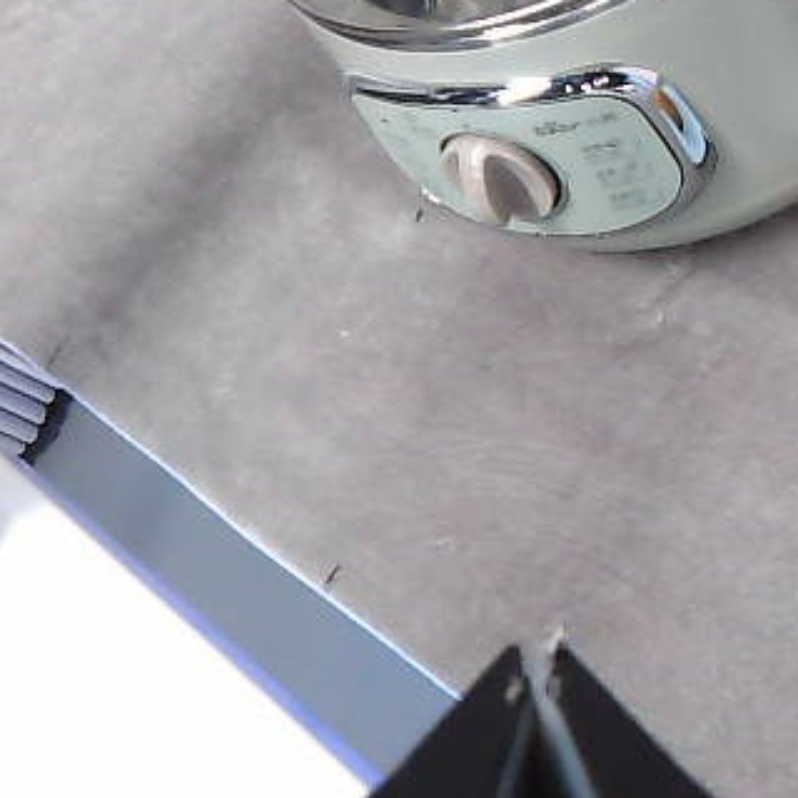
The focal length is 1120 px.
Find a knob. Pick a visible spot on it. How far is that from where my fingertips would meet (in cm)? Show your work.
Where the fingertips would meet: at (535, 674), depth ≈ 13.4 cm
Knob: at (507, 185), depth ≈ 35.3 cm
Forward = object depth - fingertip depth = 35.3 - 13.4 = 21.9 cm
Right of the fingertips ≈ -0.9 cm
Down from the fingertips ≈ -11.1 cm
Distance = √(forward² + right² + down²) = √(21.9² + (-0.9)² + (-11.1)²) = 24.6 cm
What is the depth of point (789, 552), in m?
0.362
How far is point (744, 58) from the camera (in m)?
0.319
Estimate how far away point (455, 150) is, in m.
0.349
